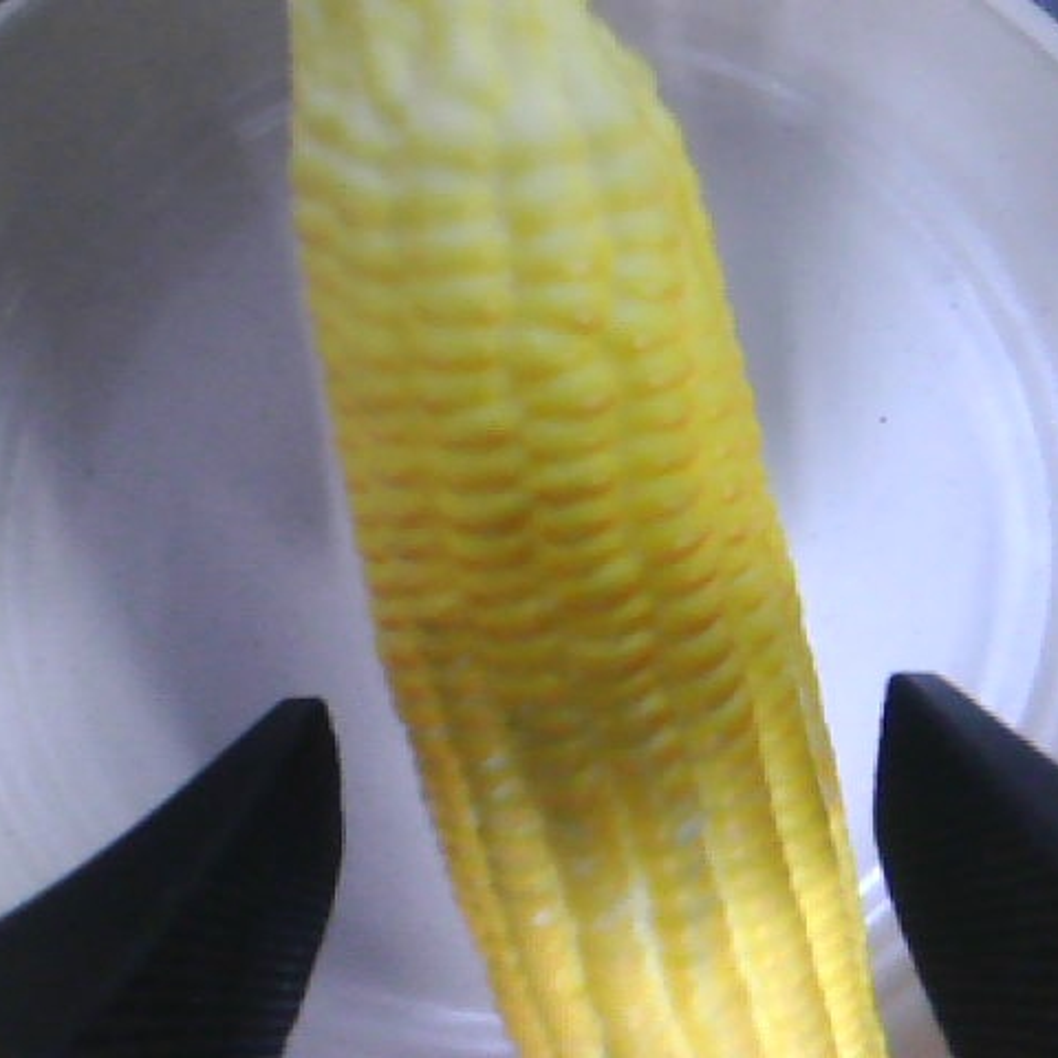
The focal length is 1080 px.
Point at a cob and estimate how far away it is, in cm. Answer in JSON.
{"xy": [547, 435], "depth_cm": 9.4}
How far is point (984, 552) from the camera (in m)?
0.159
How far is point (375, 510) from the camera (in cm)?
10.2
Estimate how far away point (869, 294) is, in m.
0.150
